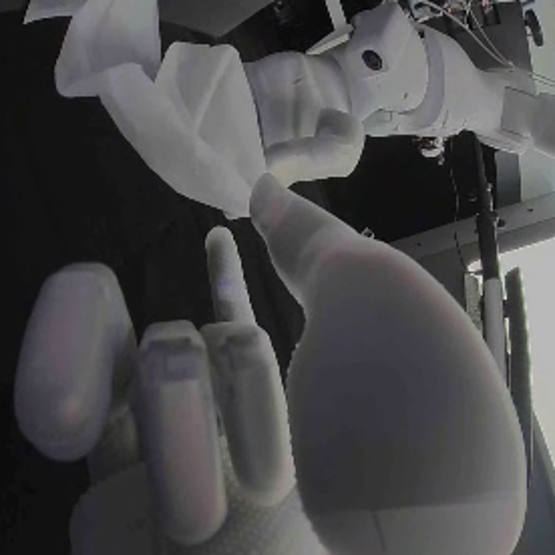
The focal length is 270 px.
How far does pixel <517, 250> lie from the point of view of this shot in metres? Tell me briefly. Answer: The camera is separated from pixel <517, 250> by 1.75 m.
Between pixel <364, 200> and pixel <99, 214>, what's closest to the camera? Use a full sentence. Answer: When pixel <364, 200> and pixel <99, 214> are compared by distance to the camera, the closer is pixel <99, 214>.
Which has the larger depth value, pixel <292, 310> or pixel <338, 196>? Use a full sentence. Answer: Of the pair pixel <292, 310> and pixel <338, 196>, the one farther out is pixel <338, 196>.
i need the depth for pixel <387, 228>
I need it in metres. Tell me briefly. Answer: The camera sees pixel <387, 228> at a depth of 2.95 m.
Tell me how far into the scene pixel <101, 240> sits, measured from the camera. I need it in metres. Use a full sentence. Answer: The estimated depth of pixel <101, 240> from the camera is 0.57 m.
